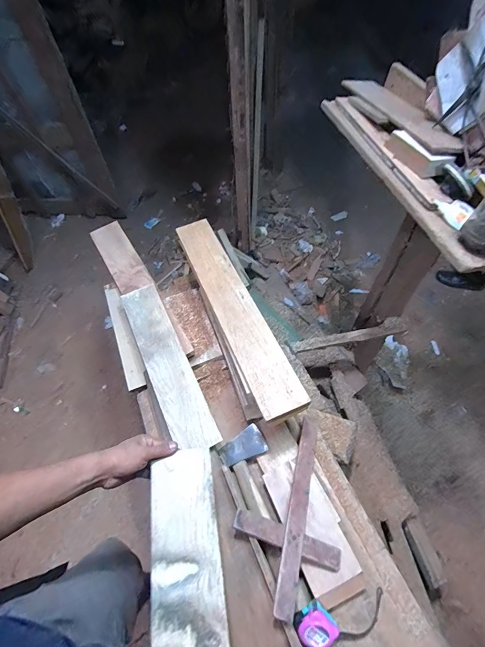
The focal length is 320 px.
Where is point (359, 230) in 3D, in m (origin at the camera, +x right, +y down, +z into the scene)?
(0.840, -0.670, 2.295)

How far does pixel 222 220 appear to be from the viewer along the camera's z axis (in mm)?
2022

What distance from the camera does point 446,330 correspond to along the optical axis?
6.257 feet

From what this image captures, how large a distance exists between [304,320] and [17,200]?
2.161m

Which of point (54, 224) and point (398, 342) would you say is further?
point (54, 224)

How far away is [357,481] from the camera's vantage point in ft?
3.596

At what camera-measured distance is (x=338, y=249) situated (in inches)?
86.28

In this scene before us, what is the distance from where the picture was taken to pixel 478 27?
0.551m

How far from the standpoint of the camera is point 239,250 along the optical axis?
186.2 cm

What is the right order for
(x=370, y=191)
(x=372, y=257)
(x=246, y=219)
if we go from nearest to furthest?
(x=246, y=219)
(x=372, y=257)
(x=370, y=191)

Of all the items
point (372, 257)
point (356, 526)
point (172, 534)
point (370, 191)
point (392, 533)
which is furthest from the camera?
point (370, 191)

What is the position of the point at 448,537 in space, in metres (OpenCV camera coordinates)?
(0.890, 0.924, 1.378)

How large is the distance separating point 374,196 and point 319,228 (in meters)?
0.490

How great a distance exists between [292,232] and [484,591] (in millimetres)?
2034

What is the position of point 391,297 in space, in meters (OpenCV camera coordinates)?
(0.495, -0.085, 1.061)

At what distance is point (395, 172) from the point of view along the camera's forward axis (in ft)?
2.191

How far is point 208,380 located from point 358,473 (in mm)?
646

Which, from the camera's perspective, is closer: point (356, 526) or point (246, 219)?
point (356, 526)

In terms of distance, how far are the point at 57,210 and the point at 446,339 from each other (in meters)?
2.761

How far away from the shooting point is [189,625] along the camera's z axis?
0.459m

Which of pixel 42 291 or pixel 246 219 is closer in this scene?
pixel 246 219

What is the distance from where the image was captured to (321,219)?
2.394 metres

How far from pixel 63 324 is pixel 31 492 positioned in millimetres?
1640
